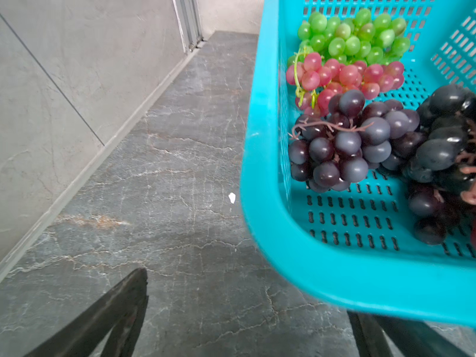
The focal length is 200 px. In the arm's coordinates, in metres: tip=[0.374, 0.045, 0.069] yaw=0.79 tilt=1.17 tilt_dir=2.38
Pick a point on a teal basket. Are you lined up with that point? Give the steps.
Teal basket: pixel (457, 281)
Where the gripper would land if lowered straight down: (248, 304)
Error right in the image ≈ 0.057 m
Error up in the image ≈ -0.010 m (measured in the arm's xy plane; from this camera angle, the point appears above the landing spot)
Image right, in the arm's axes = (cos(yaw), sin(yaw)) = (cos(0.79), sin(0.79)) = (0.704, 0.710)
Image up, in the arm's axes = (-sin(yaw), cos(yaw)) = (-0.710, 0.704)
Move = error right * image right + error up * image up = 0.057 * (0.704, 0.710) + (-0.010) * (-0.710, 0.704) = (0.047, 0.033) m
Goal = tip + move = (0.374, 0.045) + (0.047, 0.033) = (0.421, 0.078) m
Distance to move = sqrt(0.047^2 + 0.033^2) = 0.057 m
Lined up (within 0.02 m)? 0.057 >= 0.02, so no
